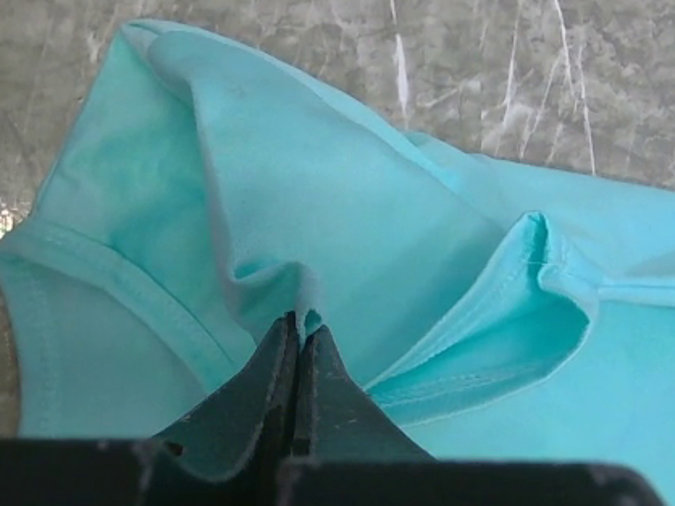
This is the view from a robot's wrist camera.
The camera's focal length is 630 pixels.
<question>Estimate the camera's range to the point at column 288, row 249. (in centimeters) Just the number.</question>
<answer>24.6</answer>
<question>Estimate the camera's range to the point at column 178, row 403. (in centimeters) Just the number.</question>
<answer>24.3</answer>
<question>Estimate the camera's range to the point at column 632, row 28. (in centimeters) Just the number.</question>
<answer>34.4</answer>
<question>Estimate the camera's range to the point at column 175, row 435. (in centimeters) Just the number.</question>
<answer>8.1</answer>
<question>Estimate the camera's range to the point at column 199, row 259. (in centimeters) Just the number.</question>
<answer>24.4</answer>
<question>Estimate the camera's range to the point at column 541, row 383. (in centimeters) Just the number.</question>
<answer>31.3</answer>
